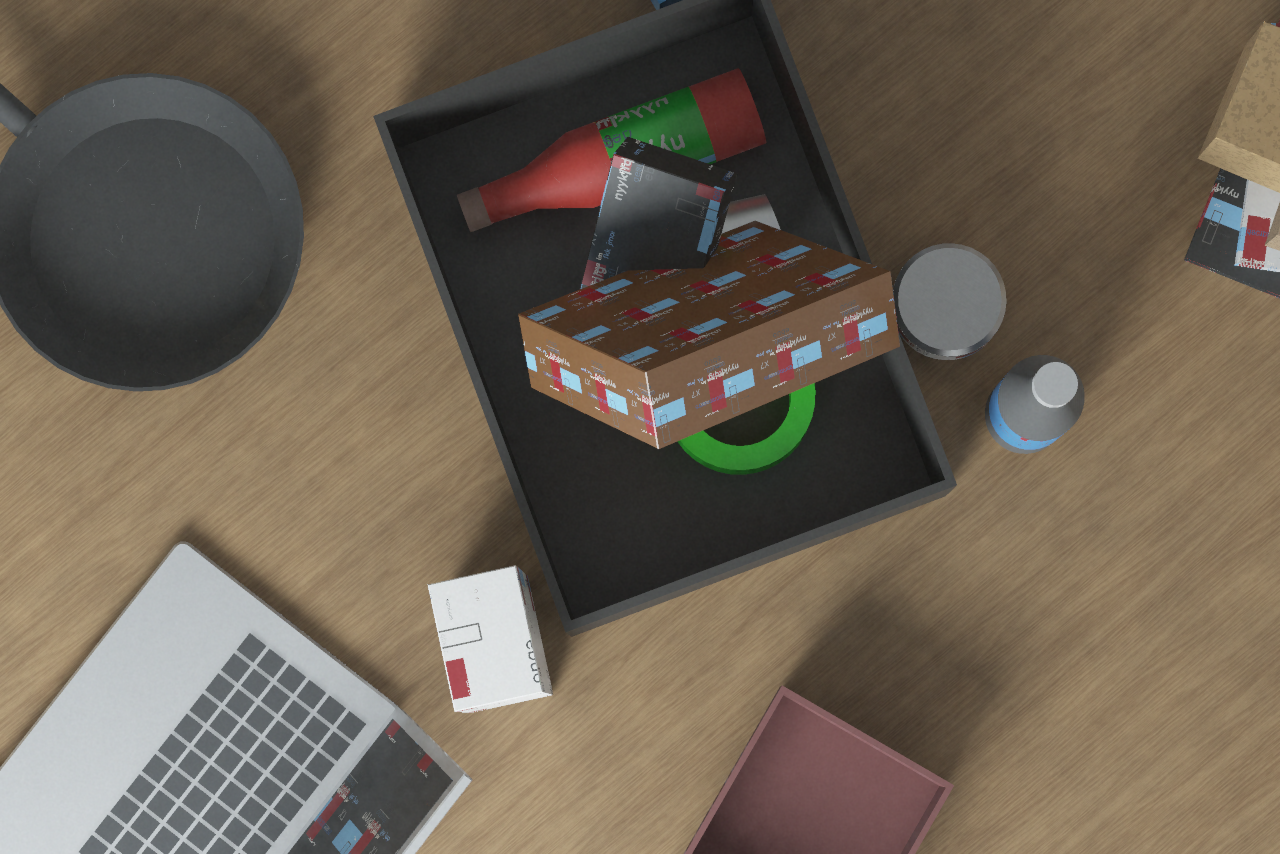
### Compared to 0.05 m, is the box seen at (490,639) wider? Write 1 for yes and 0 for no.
1

